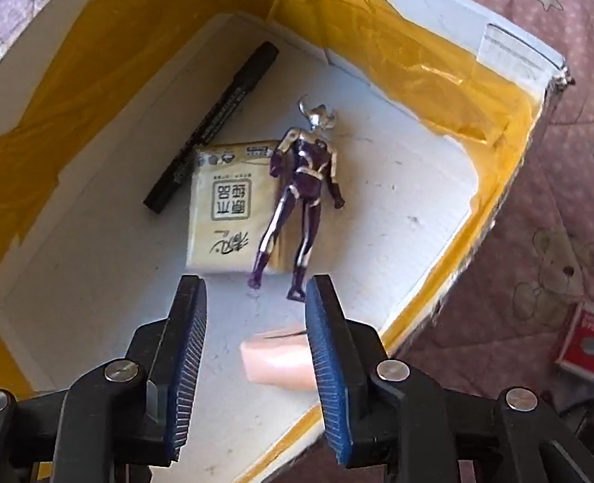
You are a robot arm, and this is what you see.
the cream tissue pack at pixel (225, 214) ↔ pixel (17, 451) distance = 18.3 cm
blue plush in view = No
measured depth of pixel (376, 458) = 7.4 cm
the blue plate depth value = Not in the image
